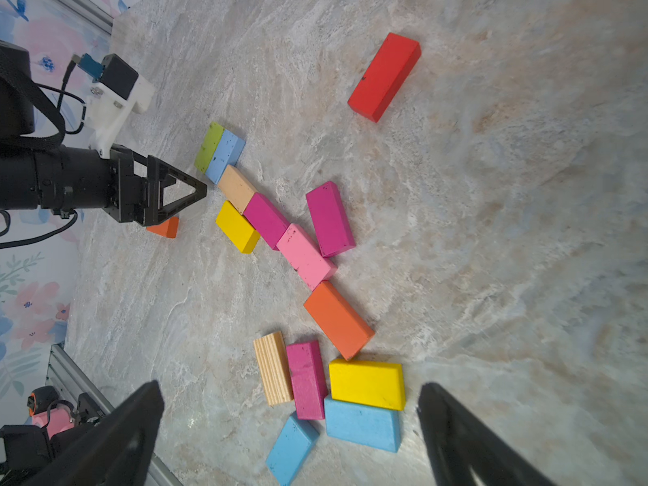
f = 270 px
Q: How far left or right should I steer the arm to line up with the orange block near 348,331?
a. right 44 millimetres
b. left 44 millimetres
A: a
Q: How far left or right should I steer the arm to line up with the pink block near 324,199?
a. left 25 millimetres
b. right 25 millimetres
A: b
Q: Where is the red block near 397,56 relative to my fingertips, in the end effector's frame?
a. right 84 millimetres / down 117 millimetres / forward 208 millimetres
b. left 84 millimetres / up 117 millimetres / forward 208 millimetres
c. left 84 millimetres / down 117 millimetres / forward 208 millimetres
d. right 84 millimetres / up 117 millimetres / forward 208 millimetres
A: d
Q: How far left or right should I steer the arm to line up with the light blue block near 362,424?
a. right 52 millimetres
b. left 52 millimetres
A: a
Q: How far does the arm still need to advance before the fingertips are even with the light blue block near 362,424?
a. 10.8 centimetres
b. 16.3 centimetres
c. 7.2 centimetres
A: c
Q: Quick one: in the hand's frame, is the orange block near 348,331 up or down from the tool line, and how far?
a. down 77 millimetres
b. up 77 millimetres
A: a
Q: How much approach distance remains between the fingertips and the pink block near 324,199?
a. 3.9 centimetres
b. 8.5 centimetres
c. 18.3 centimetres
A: c
